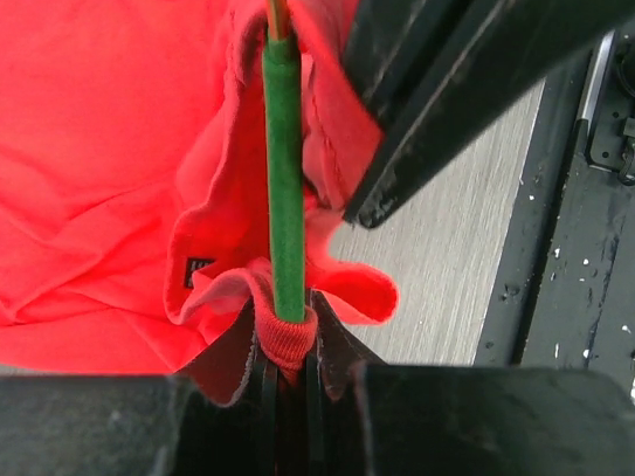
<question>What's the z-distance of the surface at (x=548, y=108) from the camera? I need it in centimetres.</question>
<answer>About 45.8 centimetres.</answer>
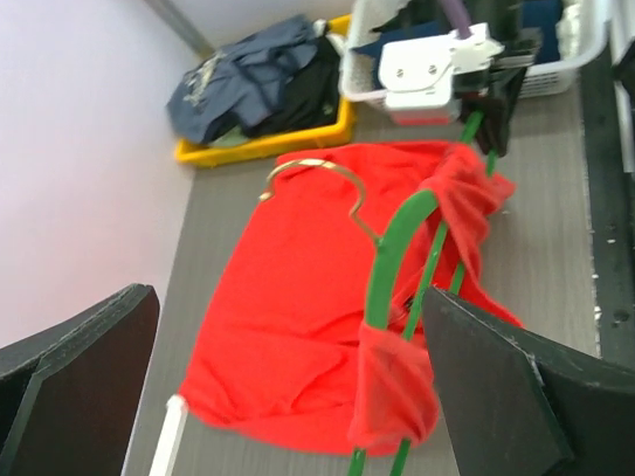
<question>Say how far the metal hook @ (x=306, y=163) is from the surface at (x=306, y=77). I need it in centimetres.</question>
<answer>That's roughly 15.5 centimetres.</answer>
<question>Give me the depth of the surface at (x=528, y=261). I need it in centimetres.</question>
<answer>I'd say 59.9 centimetres.</answer>
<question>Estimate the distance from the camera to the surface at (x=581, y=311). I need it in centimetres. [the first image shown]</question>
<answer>Somewhere near 44.2 centimetres.</answer>
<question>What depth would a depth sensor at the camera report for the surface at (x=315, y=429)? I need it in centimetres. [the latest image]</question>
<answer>Close to 64.0 centimetres.</answer>
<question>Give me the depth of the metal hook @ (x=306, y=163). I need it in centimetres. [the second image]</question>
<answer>Estimated at 75.6 centimetres.</answer>
